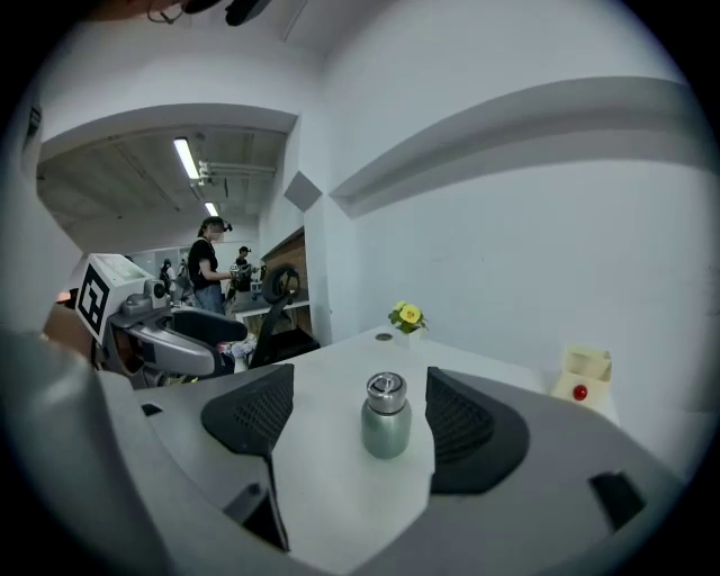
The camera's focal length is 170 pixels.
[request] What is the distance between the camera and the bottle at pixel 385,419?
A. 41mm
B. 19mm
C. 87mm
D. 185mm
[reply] D
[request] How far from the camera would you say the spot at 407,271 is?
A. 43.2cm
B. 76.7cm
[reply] B
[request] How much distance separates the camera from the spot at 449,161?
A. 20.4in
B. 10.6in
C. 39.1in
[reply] A
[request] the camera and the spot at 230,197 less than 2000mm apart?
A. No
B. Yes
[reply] A
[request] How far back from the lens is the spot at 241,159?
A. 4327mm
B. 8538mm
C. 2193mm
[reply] C
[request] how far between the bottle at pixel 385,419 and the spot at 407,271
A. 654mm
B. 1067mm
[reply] A
